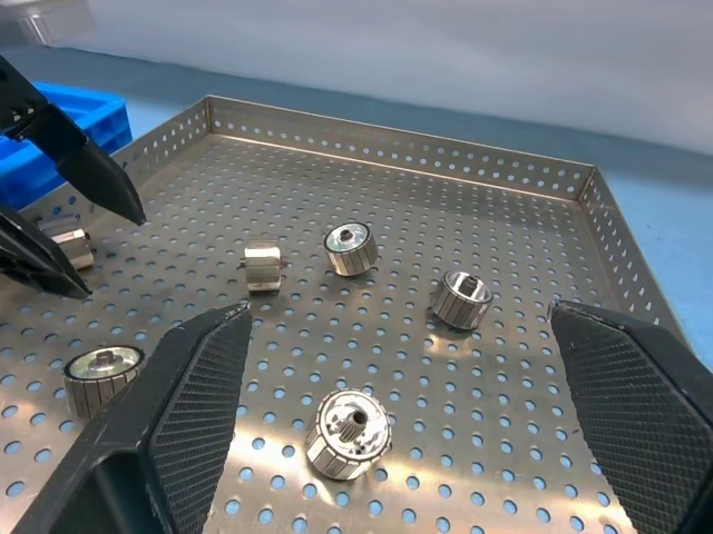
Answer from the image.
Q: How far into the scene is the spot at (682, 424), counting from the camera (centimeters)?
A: 6.3
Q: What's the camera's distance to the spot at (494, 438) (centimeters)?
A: 22.8
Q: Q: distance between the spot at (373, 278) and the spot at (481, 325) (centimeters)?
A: 8.0
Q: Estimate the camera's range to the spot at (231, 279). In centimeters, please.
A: 29.5
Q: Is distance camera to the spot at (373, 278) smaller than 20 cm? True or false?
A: False
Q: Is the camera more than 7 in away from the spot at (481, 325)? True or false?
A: True
